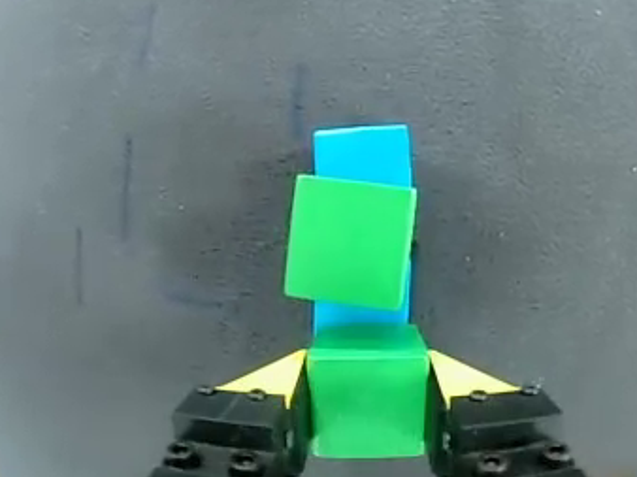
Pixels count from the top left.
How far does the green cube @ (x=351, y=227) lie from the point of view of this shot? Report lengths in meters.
Depth: 0.096m.
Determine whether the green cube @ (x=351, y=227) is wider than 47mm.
Nope
